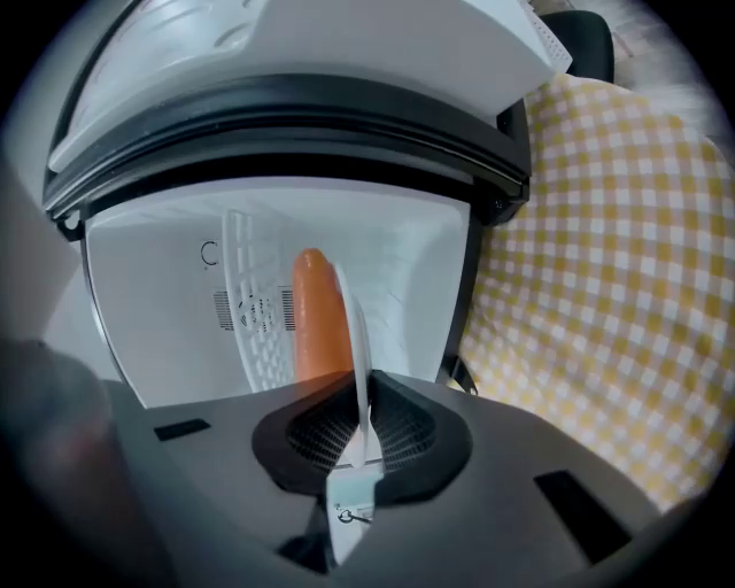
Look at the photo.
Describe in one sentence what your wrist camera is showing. A fisheye view looks past a dark gripper mount and thin white parts at a long orange item in front of a white container with a dark frame, with a yellow and white checked cloth on the right.
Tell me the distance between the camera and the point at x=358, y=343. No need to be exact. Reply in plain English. The camera is 0.10 meters from the point at x=358, y=343.
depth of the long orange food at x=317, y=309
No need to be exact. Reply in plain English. It's 0.10 meters away.
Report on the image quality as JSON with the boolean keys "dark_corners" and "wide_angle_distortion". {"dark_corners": true, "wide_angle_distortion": true}
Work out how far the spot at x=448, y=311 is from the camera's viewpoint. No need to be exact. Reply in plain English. Roughly 0.15 meters.
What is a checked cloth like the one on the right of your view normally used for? Covering a table
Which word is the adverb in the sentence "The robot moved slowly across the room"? The adverb is "slowly".
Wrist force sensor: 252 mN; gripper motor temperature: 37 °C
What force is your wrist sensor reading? The wrist force sensor reads 252 mN.
